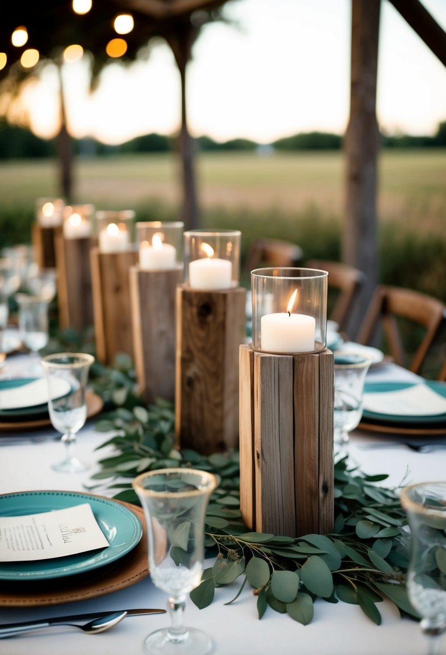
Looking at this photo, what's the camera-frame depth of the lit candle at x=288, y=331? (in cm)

124.2

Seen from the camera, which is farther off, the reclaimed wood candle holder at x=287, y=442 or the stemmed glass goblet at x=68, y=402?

stemmed glass goblet

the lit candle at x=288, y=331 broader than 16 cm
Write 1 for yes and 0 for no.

0

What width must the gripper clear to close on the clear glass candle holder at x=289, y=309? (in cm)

9.3

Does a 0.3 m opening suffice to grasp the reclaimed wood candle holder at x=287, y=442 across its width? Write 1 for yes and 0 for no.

1

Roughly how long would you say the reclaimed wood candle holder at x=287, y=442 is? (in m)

0.225

